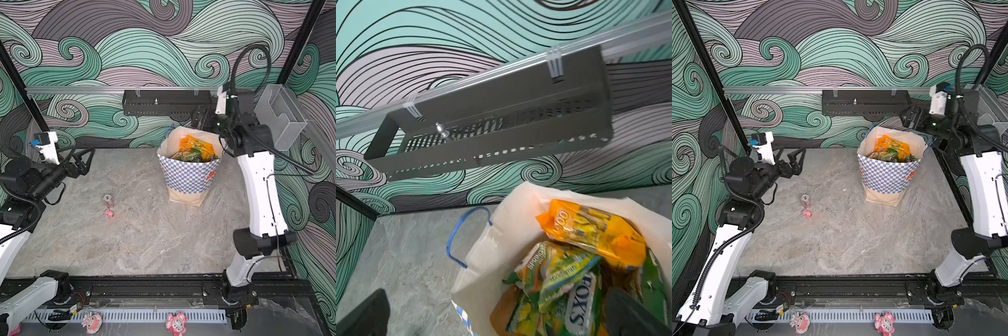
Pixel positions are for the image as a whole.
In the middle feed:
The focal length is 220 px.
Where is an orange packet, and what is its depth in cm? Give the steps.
Location: (594, 233)
Endpoints: (585, 249), (602, 210)
Span in pixels = sqrt((602 - 585)**2 + (249 - 210)**2) = 43 px
Real span ~ 6.7 cm
Distance = focal length * real span / span in pixels = 220 * 6.7 / 43 = 34.3 cm
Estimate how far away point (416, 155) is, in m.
0.347
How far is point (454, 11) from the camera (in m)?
0.331
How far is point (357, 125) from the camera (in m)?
0.494
